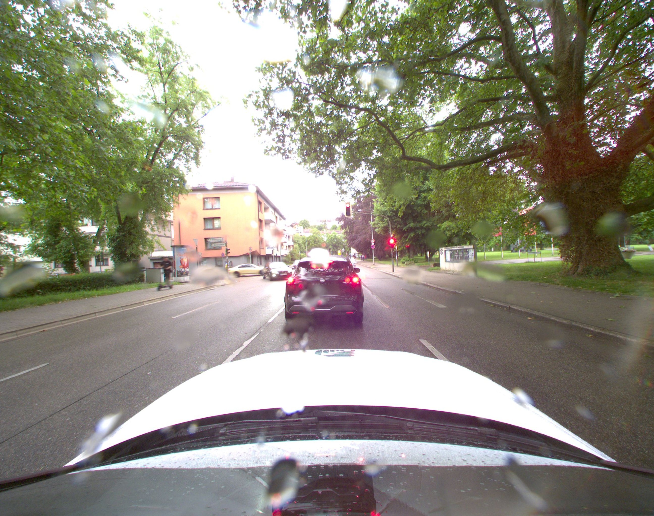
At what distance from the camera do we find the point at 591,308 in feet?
19.1

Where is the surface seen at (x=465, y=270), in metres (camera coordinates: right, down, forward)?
(9.14, 0.97, 16.70)

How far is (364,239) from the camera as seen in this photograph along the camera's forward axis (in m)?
50.5

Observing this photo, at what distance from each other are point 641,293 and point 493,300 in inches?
133

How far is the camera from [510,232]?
20910 millimetres

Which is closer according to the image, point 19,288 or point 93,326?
point 93,326

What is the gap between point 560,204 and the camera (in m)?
8.80

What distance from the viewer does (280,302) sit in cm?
873

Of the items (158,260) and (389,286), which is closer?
(389,286)

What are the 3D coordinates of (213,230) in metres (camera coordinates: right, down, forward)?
(-16.27, -3.49, 33.69)

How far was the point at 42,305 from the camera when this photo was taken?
9.60m

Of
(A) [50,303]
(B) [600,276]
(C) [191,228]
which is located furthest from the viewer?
(C) [191,228]

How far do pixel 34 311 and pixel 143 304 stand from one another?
300cm

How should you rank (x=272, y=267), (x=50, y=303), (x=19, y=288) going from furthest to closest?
(x=272, y=267) > (x=19, y=288) > (x=50, y=303)

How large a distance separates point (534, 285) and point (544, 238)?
1337cm

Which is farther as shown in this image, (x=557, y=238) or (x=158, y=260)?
(x=158, y=260)

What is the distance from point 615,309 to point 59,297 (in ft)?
62.1

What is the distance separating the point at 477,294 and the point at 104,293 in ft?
56.2

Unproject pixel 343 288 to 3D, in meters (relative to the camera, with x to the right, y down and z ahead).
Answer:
(0.26, 0.70, 5.32)

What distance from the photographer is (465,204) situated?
47.6 ft

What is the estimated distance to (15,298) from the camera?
11236mm

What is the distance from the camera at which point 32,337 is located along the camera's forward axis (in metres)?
6.04

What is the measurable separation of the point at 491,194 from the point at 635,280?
1178cm
